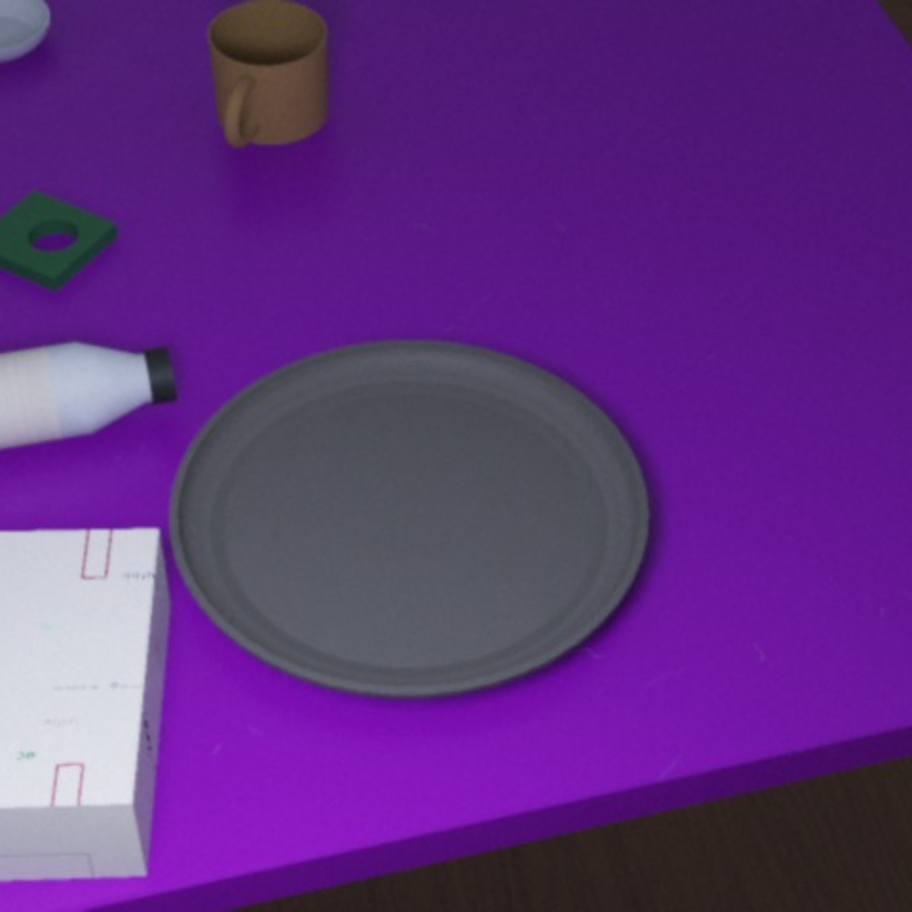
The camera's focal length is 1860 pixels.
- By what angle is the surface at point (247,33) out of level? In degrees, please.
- 89°
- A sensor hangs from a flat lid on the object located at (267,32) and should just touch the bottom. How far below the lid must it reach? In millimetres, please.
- 53 mm
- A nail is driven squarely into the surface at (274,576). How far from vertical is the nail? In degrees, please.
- 0°
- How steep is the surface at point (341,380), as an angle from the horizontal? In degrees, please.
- 23°
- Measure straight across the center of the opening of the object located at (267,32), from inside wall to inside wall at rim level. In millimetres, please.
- 71 mm
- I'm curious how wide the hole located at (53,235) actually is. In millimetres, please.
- 29 mm
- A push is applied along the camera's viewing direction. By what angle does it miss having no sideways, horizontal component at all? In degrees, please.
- 44°
